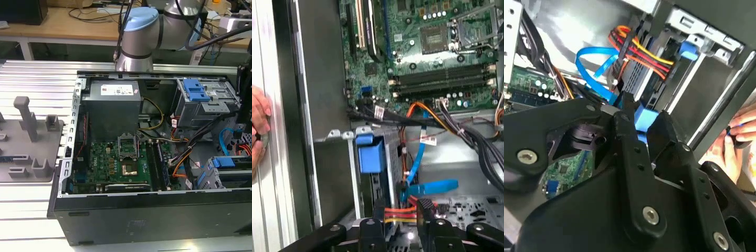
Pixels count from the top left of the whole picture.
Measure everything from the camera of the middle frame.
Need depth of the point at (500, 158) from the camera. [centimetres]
Approx. 23.4cm
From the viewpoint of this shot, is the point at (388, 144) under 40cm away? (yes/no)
Yes
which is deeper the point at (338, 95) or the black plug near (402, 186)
The point at (338, 95)
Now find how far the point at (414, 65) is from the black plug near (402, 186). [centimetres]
Approx. 19.3cm
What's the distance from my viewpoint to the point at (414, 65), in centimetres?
Approx. 33.8cm
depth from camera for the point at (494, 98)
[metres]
Approx. 0.302m
